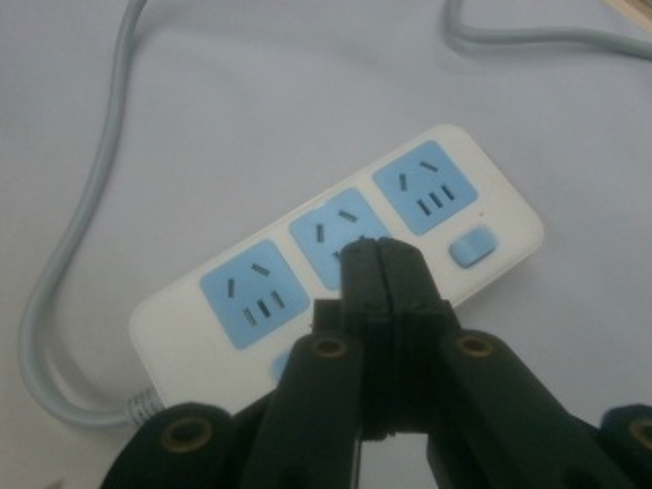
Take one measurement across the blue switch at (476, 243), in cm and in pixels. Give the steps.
Physical size ≈ 1.9 cm
Opposite edges: (455, 258), (492, 233)
Apparent size = √((492 − 455)² + (258 − 233)²) = 45 px
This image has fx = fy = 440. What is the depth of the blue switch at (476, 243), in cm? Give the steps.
Distance = focal length × physical size / apparent size = 440 × 1.9 / 45 = 18.6 cm
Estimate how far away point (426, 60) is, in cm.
24.4
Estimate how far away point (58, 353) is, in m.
0.198
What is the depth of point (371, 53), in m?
0.245
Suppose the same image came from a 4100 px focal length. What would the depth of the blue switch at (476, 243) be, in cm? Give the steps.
Distance = focal length × physical size / apparent size = 4100 × 1.9 / 45 = 173.1 cm
